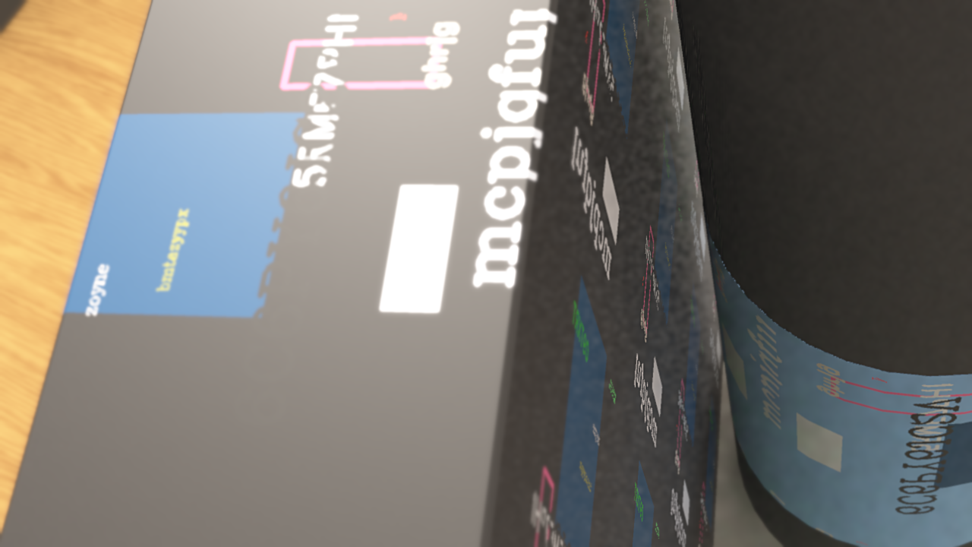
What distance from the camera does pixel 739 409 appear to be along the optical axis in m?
0.350

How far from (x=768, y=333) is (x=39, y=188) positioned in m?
1.317

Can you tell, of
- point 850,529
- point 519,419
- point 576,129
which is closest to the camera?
point 519,419

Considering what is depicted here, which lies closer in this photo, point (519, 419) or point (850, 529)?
point (519, 419)

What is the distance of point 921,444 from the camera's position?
0.955 feet

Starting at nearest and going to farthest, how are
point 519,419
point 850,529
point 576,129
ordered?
point 519,419, point 576,129, point 850,529

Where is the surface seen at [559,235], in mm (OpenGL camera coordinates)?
(9, 4, -164)

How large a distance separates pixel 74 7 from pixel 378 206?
5.043 ft

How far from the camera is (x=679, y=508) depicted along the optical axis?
30.9cm

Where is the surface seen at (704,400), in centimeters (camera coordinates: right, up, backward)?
(5.7, -3.3, -36.8)

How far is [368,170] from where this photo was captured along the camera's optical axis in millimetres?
155

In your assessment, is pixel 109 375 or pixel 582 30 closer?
pixel 109 375

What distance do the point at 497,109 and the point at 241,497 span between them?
0.050 metres

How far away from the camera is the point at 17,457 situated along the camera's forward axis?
133.7cm

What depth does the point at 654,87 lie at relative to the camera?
25.2 cm

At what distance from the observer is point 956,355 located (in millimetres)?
251

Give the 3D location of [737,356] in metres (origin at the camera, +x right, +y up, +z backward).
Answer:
(0.056, -0.019, -0.314)

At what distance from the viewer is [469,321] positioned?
0.471ft

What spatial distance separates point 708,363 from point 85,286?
25.0 centimetres

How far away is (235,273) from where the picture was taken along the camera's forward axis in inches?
5.99

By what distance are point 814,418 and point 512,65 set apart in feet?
0.545

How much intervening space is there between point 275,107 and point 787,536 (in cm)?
27.2

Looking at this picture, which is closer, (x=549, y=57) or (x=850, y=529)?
(x=549, y=57)
